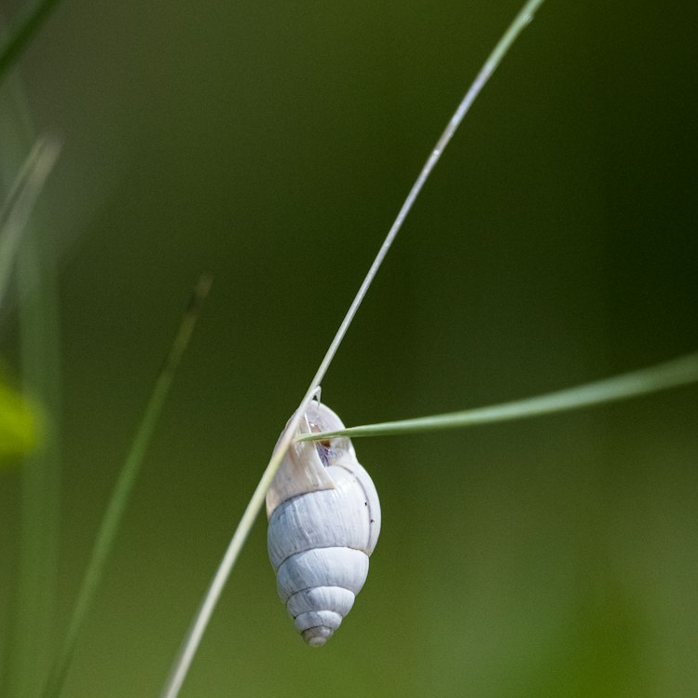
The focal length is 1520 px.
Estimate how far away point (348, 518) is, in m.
0.120
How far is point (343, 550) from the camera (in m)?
0.119
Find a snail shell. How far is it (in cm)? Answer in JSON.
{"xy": [320, 526], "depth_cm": 11.9}
